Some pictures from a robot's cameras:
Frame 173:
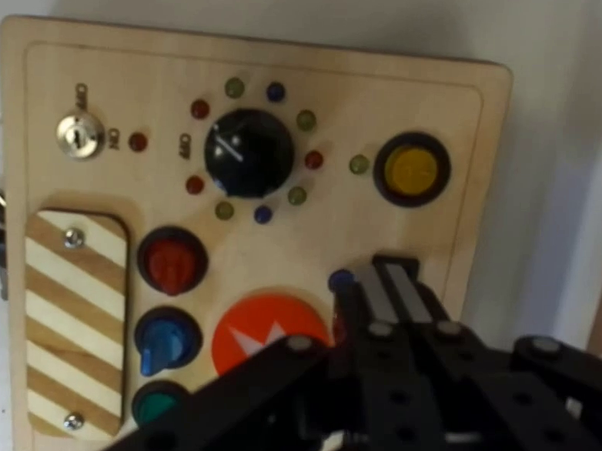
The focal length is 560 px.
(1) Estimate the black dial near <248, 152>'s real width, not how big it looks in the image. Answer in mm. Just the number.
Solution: 27
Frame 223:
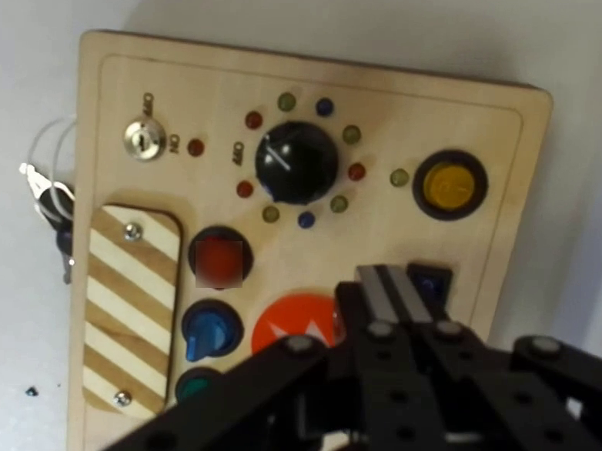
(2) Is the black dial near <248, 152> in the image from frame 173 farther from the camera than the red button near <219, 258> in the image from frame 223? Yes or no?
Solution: No
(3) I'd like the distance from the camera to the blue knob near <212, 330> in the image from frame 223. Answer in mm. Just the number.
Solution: 200
